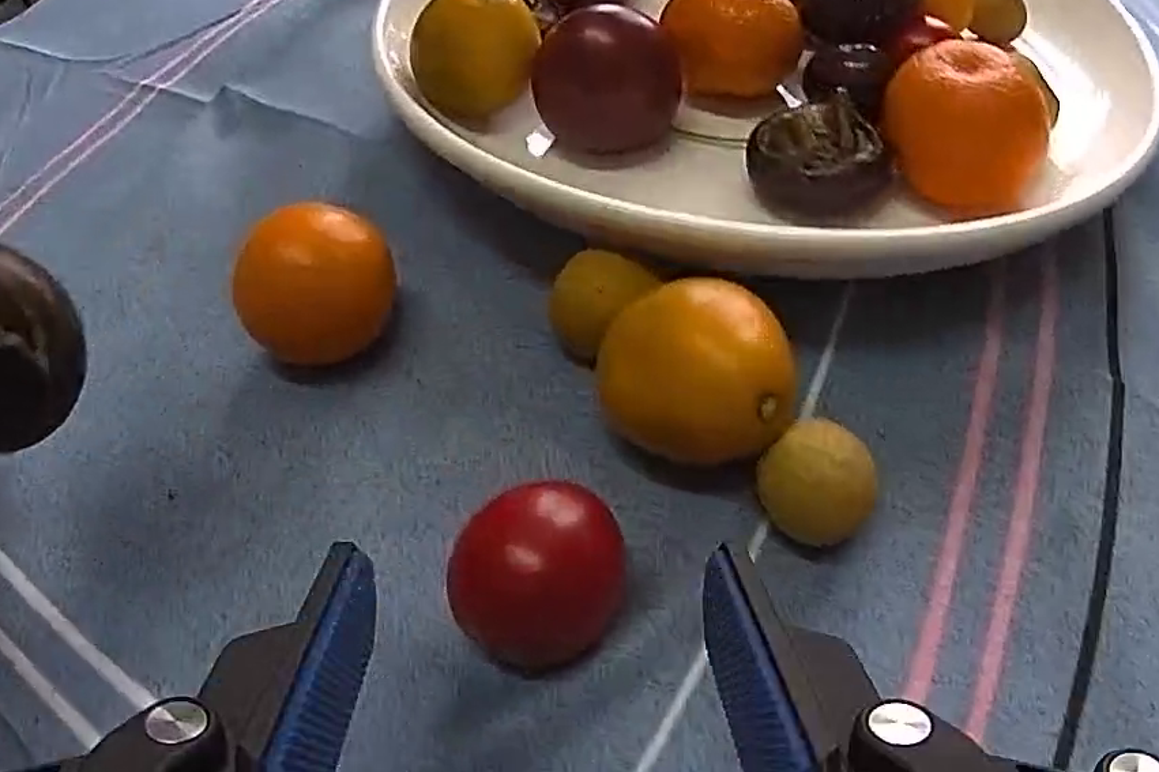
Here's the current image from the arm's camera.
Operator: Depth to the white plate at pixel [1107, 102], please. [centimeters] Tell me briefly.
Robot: The white plate at pixel [1107, 102] lies at roughly 20.6 cm from the camera.
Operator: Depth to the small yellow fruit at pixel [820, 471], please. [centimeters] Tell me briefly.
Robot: The small yellow fruit at pixel [820, 471] lies at roughly 14.4 cm from the camera.
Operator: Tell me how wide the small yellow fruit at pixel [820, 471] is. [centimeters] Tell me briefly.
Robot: The physical width of the small yellow fruit at pixel [820, 471] comes out to 2.2 cm.
